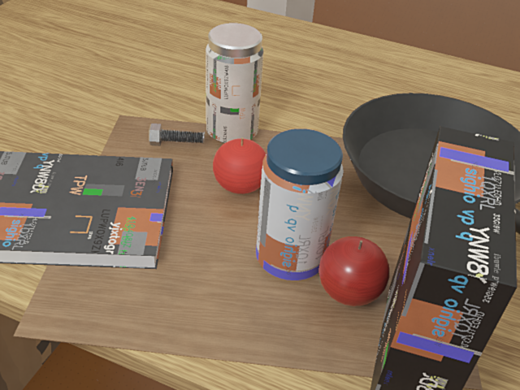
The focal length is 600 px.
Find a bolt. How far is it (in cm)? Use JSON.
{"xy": [172, 136], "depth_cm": 76.8}
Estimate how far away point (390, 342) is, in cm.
44.3
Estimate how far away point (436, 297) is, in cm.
38.8
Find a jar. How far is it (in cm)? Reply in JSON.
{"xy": [233, 81], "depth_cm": 71.8}
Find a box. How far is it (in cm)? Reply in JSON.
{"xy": [451, 266], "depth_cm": 37.0}
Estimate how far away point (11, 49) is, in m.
0.94
